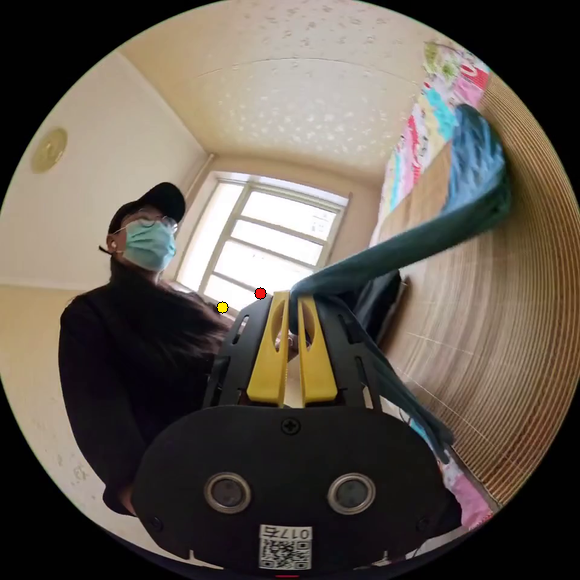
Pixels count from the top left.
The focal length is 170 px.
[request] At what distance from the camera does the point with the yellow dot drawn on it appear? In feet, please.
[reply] 6.9 feet
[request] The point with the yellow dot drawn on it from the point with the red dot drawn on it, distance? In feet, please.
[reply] 1.8 feet
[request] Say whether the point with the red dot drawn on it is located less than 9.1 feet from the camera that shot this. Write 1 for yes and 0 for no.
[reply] 1
